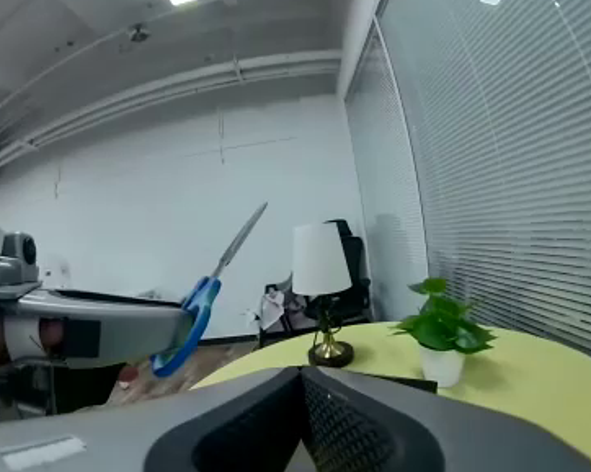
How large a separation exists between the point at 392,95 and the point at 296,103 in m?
1.543

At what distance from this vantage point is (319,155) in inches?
100.21

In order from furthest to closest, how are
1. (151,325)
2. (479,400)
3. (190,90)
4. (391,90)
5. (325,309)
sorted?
(190,90), (391,90), (325,309), (479,400), (151,325)

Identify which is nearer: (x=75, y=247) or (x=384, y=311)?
(x=384, y=311)

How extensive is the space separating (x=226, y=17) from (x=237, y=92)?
0.826 meters

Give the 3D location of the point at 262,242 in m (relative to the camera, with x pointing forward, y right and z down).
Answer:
(2.538, -0.347, 0.068)

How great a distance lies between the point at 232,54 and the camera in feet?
7.666

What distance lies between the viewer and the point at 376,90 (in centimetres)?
151.9

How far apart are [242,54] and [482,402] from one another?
318.9 centimetres

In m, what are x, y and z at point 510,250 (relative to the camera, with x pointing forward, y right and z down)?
(0.646, 0.696, 0.046)

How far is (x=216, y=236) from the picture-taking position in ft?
8.355

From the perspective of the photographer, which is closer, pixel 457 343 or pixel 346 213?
pixel 457 343

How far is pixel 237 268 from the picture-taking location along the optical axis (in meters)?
2.538

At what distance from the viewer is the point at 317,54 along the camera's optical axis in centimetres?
205.9

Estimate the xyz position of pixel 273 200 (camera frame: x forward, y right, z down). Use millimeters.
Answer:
(2546, -230, -374)

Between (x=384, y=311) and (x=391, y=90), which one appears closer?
(x=391, y=90)

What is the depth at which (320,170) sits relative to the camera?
99.99 inches

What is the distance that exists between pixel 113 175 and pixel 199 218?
51.35 inches

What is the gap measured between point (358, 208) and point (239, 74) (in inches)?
70.97

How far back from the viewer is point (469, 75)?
0.672 meters

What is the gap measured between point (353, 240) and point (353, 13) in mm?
1945

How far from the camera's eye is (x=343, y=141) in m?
2.541

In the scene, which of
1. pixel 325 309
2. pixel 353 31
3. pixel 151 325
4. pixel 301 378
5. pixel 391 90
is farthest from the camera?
pixel 353 31
